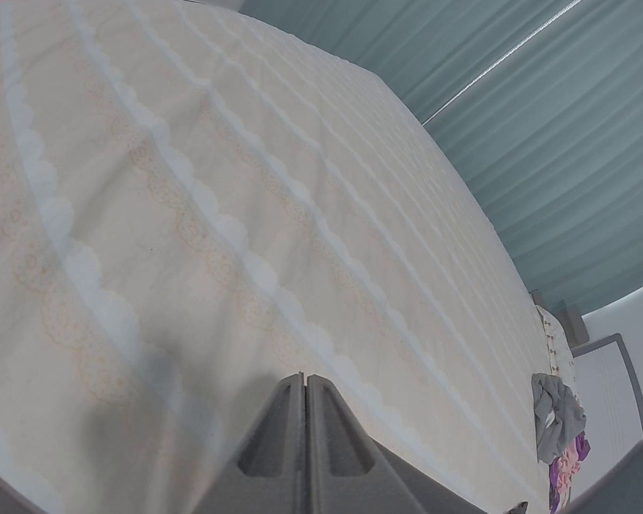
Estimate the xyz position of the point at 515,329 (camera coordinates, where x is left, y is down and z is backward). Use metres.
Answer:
(-0.506, 0.187, -0.536)

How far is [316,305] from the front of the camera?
162 mm

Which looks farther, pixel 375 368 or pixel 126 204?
pixel 375 368

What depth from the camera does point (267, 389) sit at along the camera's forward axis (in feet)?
0.38

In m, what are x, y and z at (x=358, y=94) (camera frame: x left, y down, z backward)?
(-0.094, -0.390, -0.526)

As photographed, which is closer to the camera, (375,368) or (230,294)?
(230,294)

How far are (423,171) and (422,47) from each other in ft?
4.00

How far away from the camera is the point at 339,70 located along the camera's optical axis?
56.0 centimetres

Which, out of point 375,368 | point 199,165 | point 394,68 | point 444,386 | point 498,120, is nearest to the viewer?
point 199,165

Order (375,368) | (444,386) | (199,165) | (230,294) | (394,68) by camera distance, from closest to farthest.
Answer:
(230,294) < (199,165) < (375,368) < (444,386) < (394,68)

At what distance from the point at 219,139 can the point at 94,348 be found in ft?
0.53

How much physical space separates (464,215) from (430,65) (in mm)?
1133

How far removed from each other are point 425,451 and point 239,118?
0.33 m

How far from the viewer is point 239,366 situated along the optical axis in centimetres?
11.2

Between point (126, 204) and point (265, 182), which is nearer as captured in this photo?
point (126, 204)

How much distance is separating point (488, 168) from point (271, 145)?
152.3 centimetres

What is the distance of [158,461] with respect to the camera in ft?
0.23

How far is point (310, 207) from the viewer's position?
0.20m

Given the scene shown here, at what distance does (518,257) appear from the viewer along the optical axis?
4.555 feet

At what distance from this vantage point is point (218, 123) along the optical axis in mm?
176

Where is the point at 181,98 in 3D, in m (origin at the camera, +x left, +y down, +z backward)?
(0.113, -0.130, -0.161)

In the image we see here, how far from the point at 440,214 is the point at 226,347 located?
0.46 metres

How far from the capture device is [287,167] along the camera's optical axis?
0.678 ft
